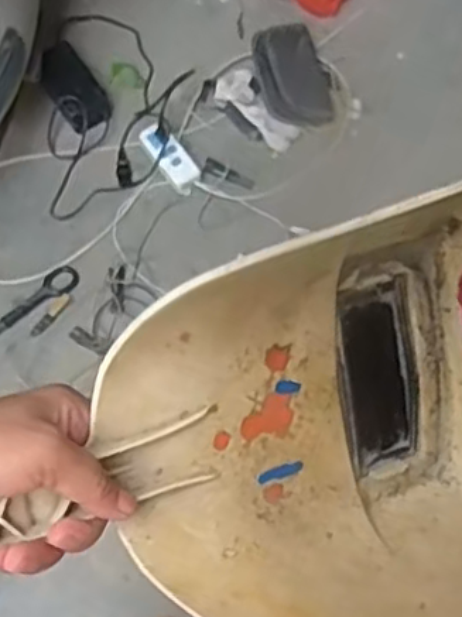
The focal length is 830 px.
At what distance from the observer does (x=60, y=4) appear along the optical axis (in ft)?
6.202

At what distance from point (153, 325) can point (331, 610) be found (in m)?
0.174

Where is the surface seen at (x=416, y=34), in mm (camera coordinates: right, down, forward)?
(397, -571, 1888)

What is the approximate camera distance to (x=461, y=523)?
0.479 meters

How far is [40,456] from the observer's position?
34.7 cm

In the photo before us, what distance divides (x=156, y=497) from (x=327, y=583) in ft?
0.340

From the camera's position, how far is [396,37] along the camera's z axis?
188.4cm

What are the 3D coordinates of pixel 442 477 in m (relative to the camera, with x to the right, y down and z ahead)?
(0.132, 0.106, 0.503)

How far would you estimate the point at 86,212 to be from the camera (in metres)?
1.677

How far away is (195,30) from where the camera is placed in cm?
188.7

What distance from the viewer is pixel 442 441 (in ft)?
1.665

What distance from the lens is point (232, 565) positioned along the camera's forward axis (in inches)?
16.35

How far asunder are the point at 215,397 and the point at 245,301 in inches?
2.03

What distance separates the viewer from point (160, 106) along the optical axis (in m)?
1.764

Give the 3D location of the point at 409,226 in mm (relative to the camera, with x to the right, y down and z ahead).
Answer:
(97, -42, 460)
